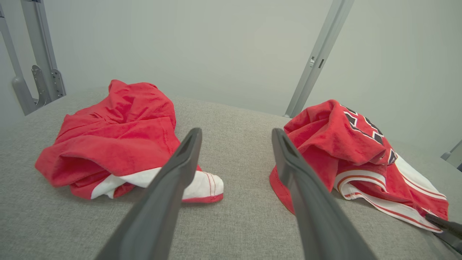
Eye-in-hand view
In this picture, how far from the camera is the garment at (344, 147)? A rough figure will do.
188 millimetres
Planning a pinch grasp on the garment at (344, 147): how wide is it? A rough figure will do.
95 millimetres
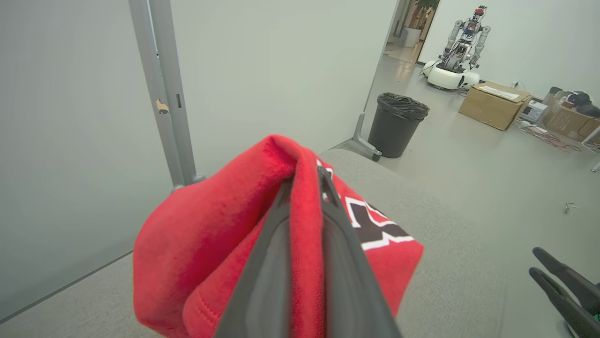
In this picture, how far from the camera is the dark bin at (401, 113)? A rough figure will do.
1238 millimetres
Planning a pinch grasp on the dark bin at (401, 113): how wide is it? A rough figure will do.
241 millimetres
